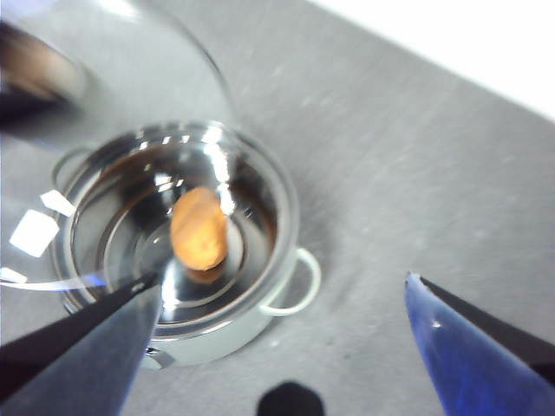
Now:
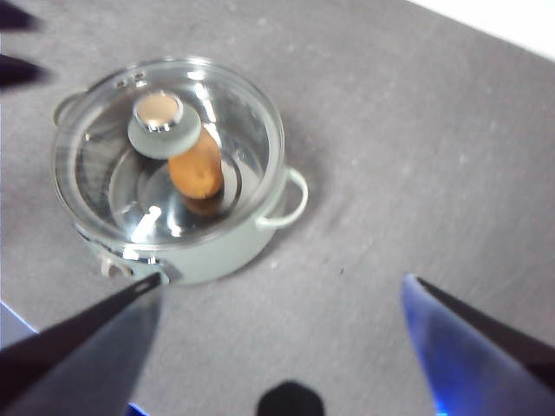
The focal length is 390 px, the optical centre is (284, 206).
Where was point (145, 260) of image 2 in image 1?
hidden
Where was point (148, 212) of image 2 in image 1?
hidden
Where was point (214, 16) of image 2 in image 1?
[228, 62]
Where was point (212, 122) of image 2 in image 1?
[220, 183]
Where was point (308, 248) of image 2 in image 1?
[312, 325]
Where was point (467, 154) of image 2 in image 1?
[485, 229]
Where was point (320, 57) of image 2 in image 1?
[334, 113]
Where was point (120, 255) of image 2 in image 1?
hidden
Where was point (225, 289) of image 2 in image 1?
[221, 367]
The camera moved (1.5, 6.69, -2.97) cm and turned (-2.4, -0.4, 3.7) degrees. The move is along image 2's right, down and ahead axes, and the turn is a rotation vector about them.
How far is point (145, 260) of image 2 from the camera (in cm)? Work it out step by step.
Same point in image 1: hidden, so can't triangulate
Depth ≈ 38.1 cm
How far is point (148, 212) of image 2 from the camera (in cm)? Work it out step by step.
Same point in image 1: hidden, so can't triangulate
Depth ≈ 49.9 cm
